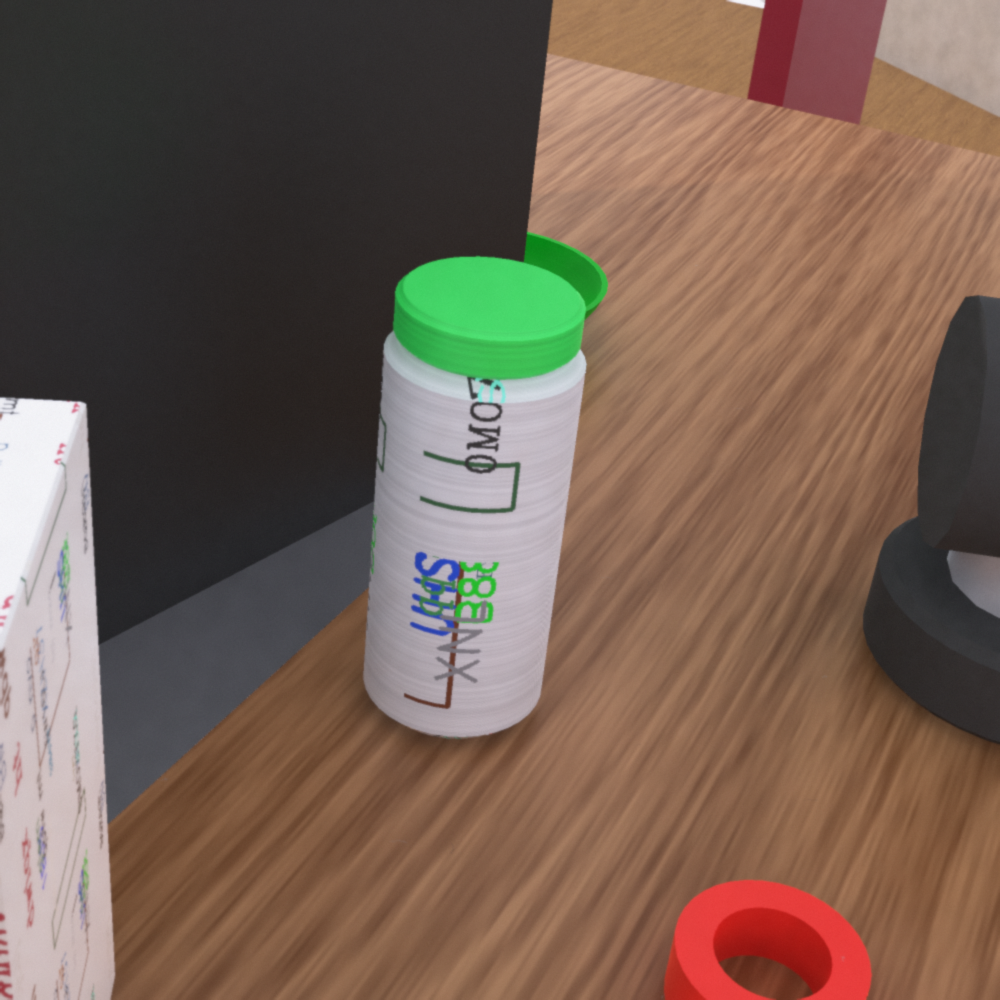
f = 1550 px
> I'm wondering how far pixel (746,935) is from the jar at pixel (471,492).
approx 14.7 cm
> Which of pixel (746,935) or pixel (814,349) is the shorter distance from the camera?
Pixel (746,935) is the nearer one.
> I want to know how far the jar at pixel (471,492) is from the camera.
Maybe 44.8 cm.
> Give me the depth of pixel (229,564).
Somewhere near 56.6 cm.
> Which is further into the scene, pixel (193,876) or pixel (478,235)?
Pixel (478,235), I'd say.
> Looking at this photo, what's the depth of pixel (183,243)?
48.4 cm from the camera.
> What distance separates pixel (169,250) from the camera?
About 48.0 cm from the camera.
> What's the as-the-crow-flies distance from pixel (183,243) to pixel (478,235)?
Approximately 15.3 cm.
